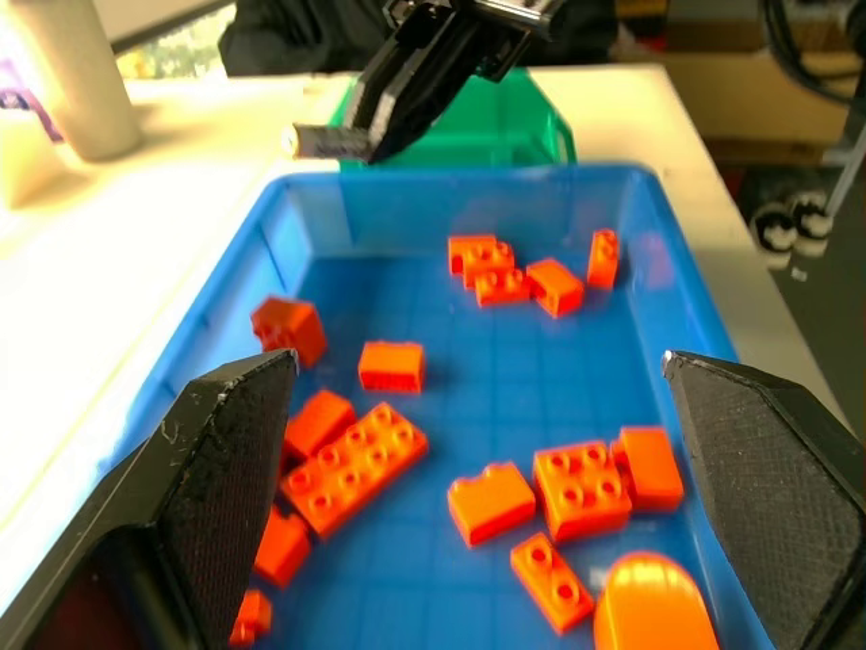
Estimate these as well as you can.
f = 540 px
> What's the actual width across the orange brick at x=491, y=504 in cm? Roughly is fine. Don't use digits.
three centimetres
